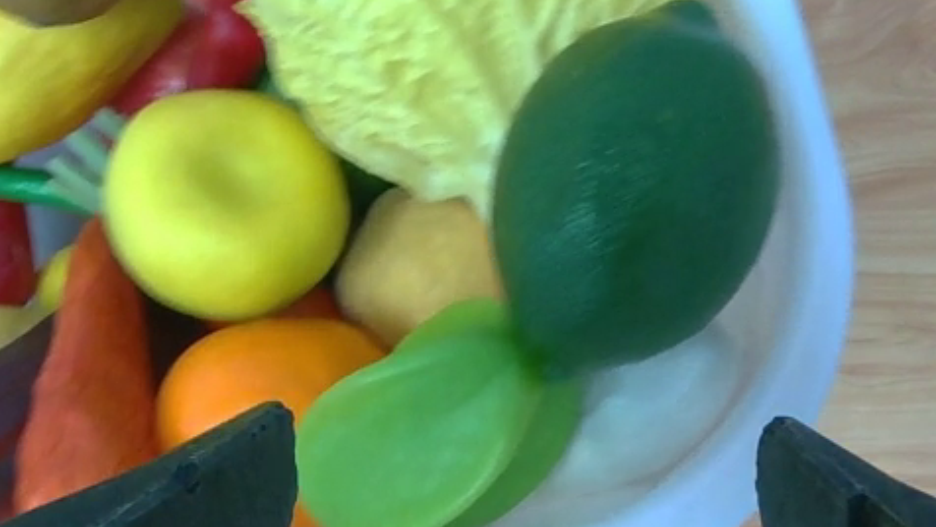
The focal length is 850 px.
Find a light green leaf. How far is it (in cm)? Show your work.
Position in the image: (411, 439)
Opposite edges: (306, 511), (528, 364)
Size in pixels = sqrt((528 - 306)^2 + (511 - 364)^2) = 266 px
True size ≈ 6.8 cm
Depth = focal length * true size / size in pixels = 850 * 6.8 / 266 = 21.7 cm
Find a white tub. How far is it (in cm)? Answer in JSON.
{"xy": [807, 250], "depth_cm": 19.6}
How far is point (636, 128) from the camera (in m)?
0.18
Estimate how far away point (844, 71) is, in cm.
34.3
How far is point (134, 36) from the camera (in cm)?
29.8
